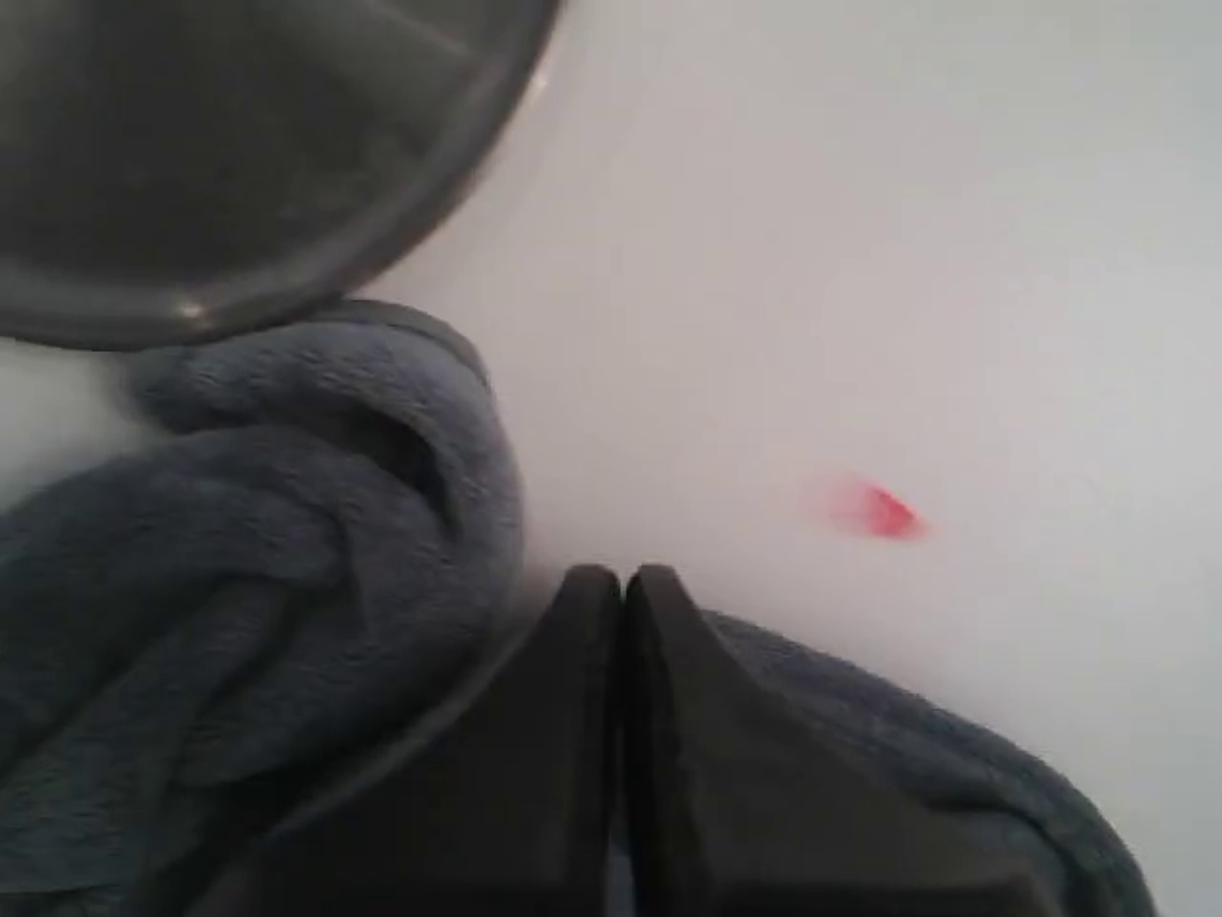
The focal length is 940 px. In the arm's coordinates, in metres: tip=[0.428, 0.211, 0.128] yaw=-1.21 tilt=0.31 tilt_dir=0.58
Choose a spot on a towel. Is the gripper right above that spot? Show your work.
Towel: at (249, 597)
Going straight down, the gripper lands at: (640, 515)
Gap right in the picture ≈ -0.088 m
Gap up in the picture ≈ -0.015 m
Picture right, in the arm's axes = (cos(yaw), sin(yaw)) = (cos(-1.21), sin(-1.21)) = (0.353, -0.936)
Picture up, in the arm's axes = (-sin(yaw), cos(yaw)) = (0.936, 0.353)
Move = gap right * picture right + gap up * picture up = -0.088 * (0.353, -0.936) + (-0.015) * (0.936, 0.353) = (-0.045, 0.077) m
New position = tip + move = (0.428, 0.211) + (-0.045, 0.077) = (0.383, 0.288) m
Length of the move = sqrt((-0.045)^2 + 0.077^2) = 0.089 m
Lined up (within 0.02 m)? 0.089 >= 0.02, so no
